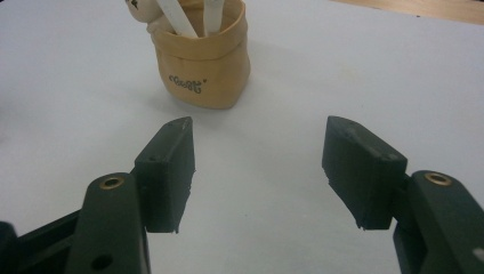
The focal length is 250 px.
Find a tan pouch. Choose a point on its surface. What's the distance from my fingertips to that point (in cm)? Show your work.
Where the fingertips would meet: pixel (261, 151), depth ≈ 11.2 cm
Tan pouch: pixel (203, 63), depth ≈ 18.9 cm
Forward = object depth − fingertip depth = 18.9 − 11.2 = 7.7 cm
Right of the fingertips ≈ -3.8 cm
Down from the fingertips ≈ -6.2 cm
Total distance = √(forward² + right² + down²) = √(7.7² + (-3.8)² + (-6.2)²) = 10.6 cm
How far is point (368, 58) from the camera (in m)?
0.262
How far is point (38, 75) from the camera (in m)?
0.288
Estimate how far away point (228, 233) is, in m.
0.169
